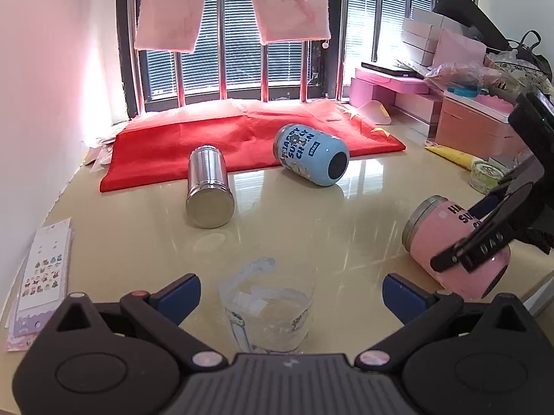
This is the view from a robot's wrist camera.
From the image, the width of the blue cup near <317, 156> is estimated at 7.9 centimetres.
The picture puts the red cloth at a depth of 55.8 centimetres.
The span of the blue cup near <317, 156> along its longest direction is 13.3 centimetres.
From where the picture was taken, the pink cup near <439, 222> is about 26.7 centimetres away.
